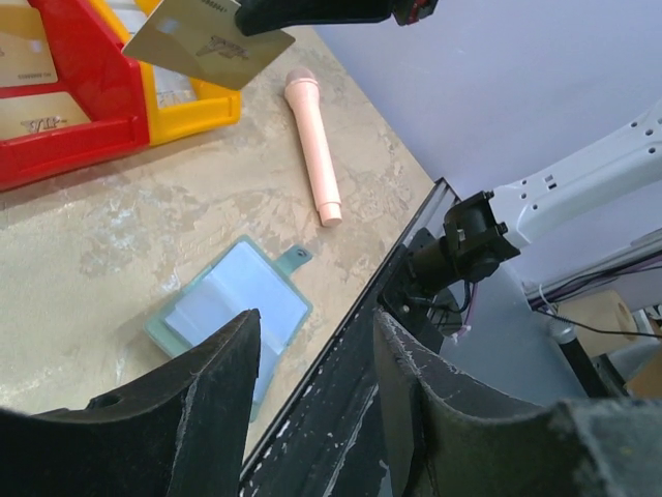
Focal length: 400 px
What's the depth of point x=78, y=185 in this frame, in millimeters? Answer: ~315 millimetres
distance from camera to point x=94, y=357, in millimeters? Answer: ~270 millimetres
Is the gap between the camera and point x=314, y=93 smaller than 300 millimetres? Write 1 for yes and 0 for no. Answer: 0
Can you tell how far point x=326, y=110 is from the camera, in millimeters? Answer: ~629 millimetres
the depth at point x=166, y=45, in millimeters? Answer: ~194 millimetres
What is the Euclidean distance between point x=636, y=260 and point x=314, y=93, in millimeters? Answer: ~610 millimetres
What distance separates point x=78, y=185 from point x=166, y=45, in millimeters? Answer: ~178 millimetres
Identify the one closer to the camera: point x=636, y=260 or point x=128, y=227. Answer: point x=128, y=227
